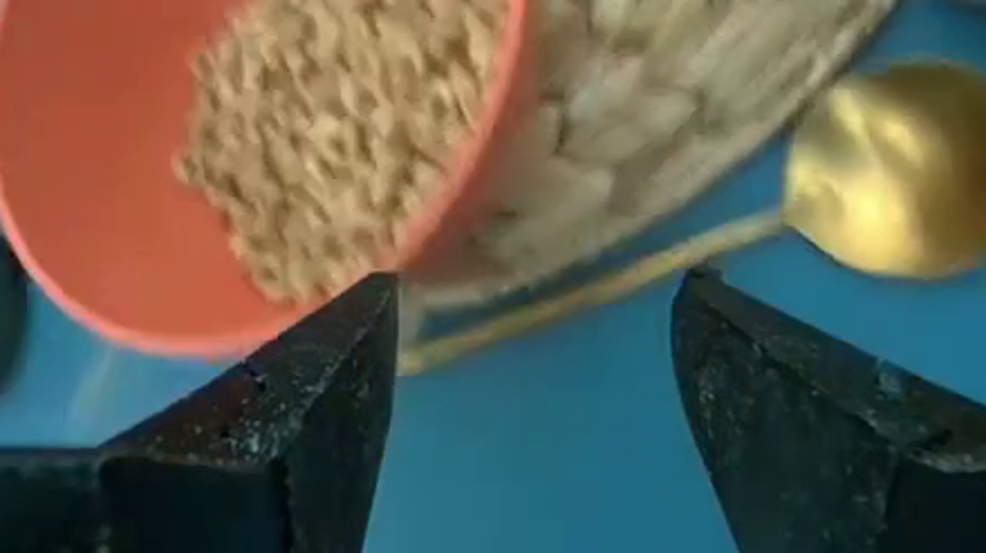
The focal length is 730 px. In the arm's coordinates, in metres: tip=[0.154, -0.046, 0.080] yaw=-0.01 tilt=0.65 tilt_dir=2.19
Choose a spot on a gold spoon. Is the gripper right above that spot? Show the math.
Gold spoon: pixel (917, 151)
Going straight down, the gripper lands at: (643, 293)
Gap right in the picture ~ 0.064 m
Gap up in the picture ~ 0.032 m
Picture right, in the arm's axes = (cos(yaw), sin(yaw)) = (cos(-0.01), sin(-0.01)) = (1.000, -0.010)
Picture up, in the arm's axes = (-sin(yaw), cos(yaw)) = (0.010, 1.000)
Move = gap right * picture right + gap up * picture up = 0.064 * (1.000, -0.010) + 0.032 * (0.010, 1.000) = (0.064, 0.031) m
Target = tip + move = (0.154, -0.046) + (0.064, 0.031) = (0.218, -0.015) m
Length of the move = sqrt(0.064**2 + 0.031**2) = 0.071 m
Lined up (within 0.02 m)? 0.071 >= 0.02, so no
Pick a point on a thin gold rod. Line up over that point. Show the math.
Thin gold rod: pixel (758, 227)
Going straight down, the gripper lands at: (643, 293)
Gap right in the picture ~ 0.030 m
Gap up in the picture ~ 0.016 m
Picture right, in the arm's axes = (cos(yaw), sin(yaw)) = (cos(-0.01), sin(-0.01)) = (1.000, -0.010)
Picture up, in the arm's axes = (-sin(yaw), cos(yaw)) = (0.010, 1.000)
Move = gap right * picture right + gap up * picture up = 0.030 * (1.000, -0.010) + 0.016 * (0.010, 1.000) = (0.030, 0.016) m
Target = tip + move = (0.154, -0.046) + (0.030, 0.016) = (0.184, -0.030) m
Length of the move = sqrt(0.030**2 + 0.016**2) = 0.034 m
Lined up to begin with (within 0.02 m)? 0.034 >= 0.02, so no
